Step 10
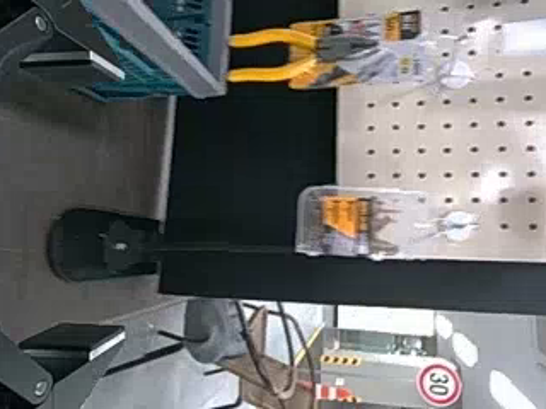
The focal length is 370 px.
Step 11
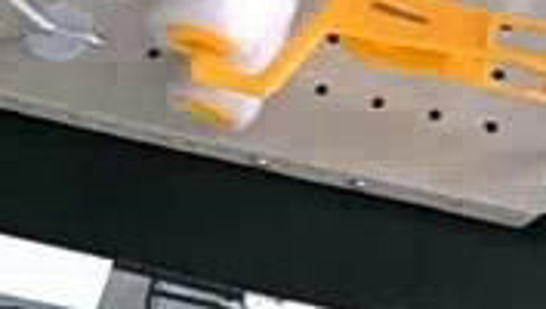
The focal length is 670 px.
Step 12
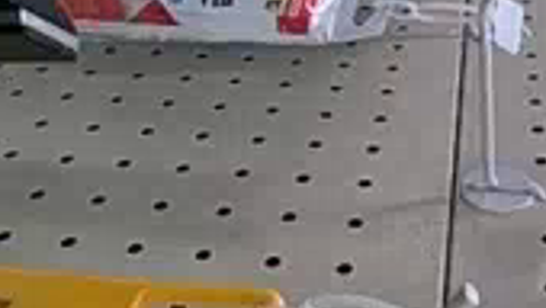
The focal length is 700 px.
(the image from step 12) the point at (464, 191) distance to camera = 0.3 m.
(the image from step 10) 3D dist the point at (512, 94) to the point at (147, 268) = 0.5 m.
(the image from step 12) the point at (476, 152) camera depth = 0.3 m.
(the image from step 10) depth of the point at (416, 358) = 3.3 m.
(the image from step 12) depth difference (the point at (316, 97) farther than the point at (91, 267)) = 0.1 m.
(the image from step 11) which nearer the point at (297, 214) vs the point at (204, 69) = The point at (204, 69).
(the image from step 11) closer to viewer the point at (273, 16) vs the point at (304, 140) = The point at (273, 16).
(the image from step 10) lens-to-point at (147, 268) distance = 0.5 m.
